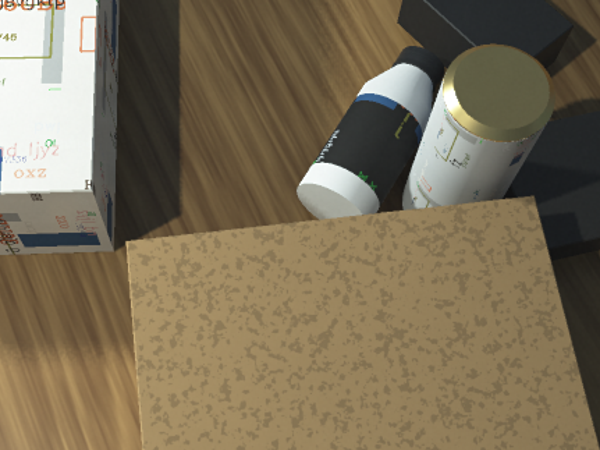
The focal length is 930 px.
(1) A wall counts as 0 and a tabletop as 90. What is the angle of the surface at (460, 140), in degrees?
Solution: about 0°
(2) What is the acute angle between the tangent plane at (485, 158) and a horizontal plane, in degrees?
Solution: about 90°
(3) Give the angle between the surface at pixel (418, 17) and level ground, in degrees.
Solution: about 90°
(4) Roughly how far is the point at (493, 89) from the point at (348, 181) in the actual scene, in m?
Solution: about 0.106 meters
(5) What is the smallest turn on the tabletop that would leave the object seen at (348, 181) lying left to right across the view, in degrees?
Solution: about 60°
